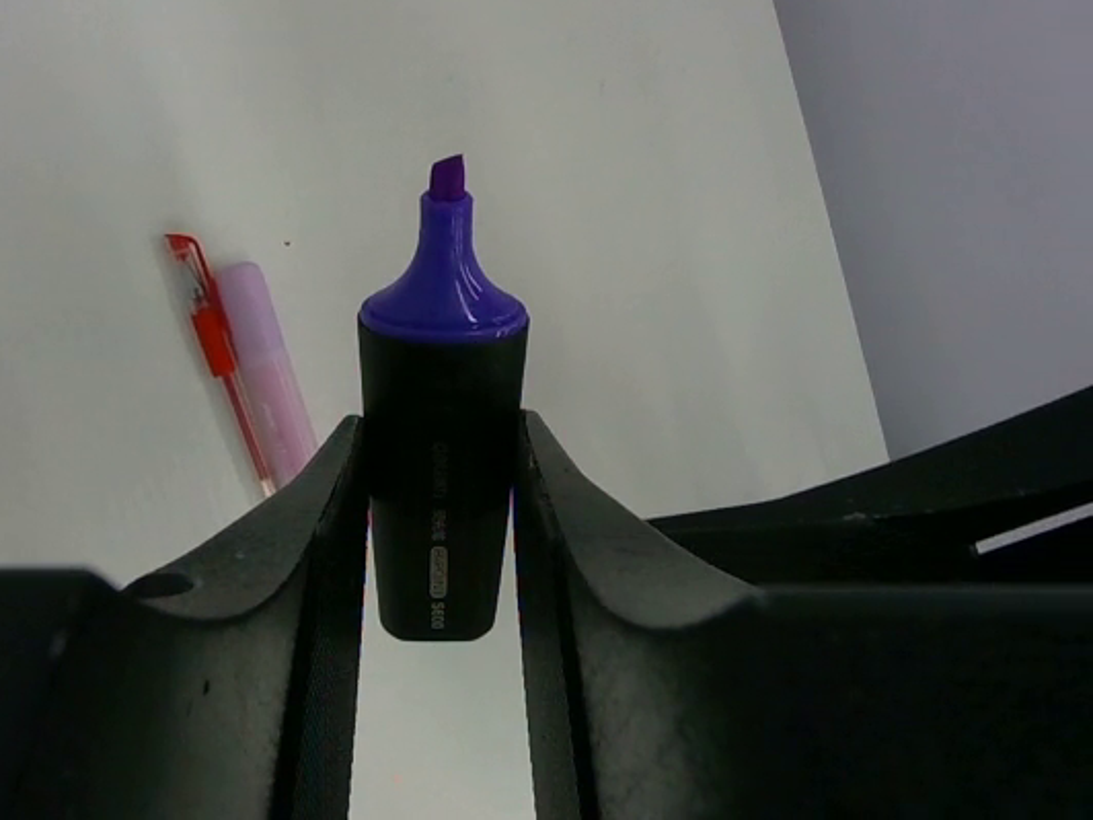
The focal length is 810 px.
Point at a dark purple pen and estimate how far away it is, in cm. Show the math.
Location: (442, 336)
Edges: (364, 398), (520, 398)
Span in the image = 520 - 364 = 156 px
True span ≈ 2.6 cm
Distance from the camera = focal length · true span / span in the image = 810 · 2.6 / 156 = 13.5 cm
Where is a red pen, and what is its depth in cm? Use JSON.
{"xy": [210, 321], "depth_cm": 35.2}
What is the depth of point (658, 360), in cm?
55.6
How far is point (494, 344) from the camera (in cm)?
12.7
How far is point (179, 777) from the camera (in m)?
0.05
